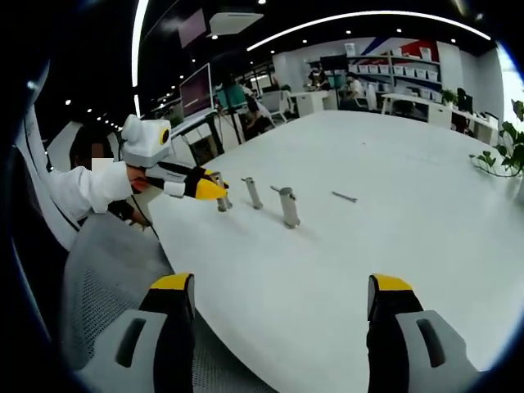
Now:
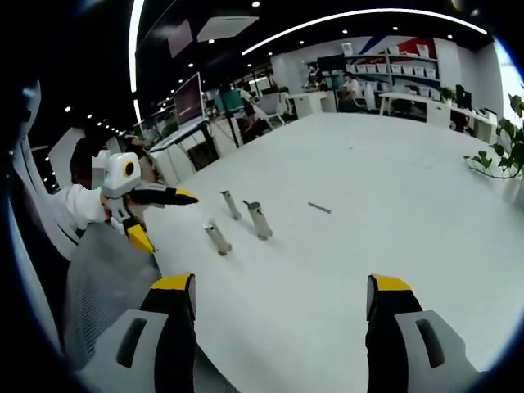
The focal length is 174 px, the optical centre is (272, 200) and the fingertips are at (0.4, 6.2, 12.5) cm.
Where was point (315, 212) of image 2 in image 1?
[340, 201]
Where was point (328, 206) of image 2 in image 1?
[353, 196]
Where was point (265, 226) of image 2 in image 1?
[294, 214]
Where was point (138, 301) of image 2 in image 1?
[139, 299]
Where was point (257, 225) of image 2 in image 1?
[286, 212]
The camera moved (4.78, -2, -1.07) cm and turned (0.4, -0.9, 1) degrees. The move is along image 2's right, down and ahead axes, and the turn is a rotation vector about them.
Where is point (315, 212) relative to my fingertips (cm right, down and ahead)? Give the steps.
Same point in image 1: (340, 201)
Lens distortion: too large to triangulate
Depth ≈ 30.5 cm
Right of the camera ≈ 7.7 cm
Down from the camera ≈ 2.1 cm
Offset = (right, down, depth) - fingertips = (7.7, 2.1, 30.5) - (0.4, 6.2, 12.5) = (7.3, -4.1, 18.0) cm
If I closed now, would that point be between the fingertips? no
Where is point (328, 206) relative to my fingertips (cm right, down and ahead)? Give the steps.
Same point in image 1: (353, 196)
Lens distortion: too large to triangulate
Depth ≈ 30.7 cm
Right of the camera ≈ 10.3 cm
Down from the camera ≈ 1.1 cm
Offset = (right, down, depth) - fingertips = (10.3, 1.1, 30.7) - (0.4, 6.2, 12.5) = (9.9, -5.1, 18.2) cm
If I closed now, would that point be between the fingertips? no
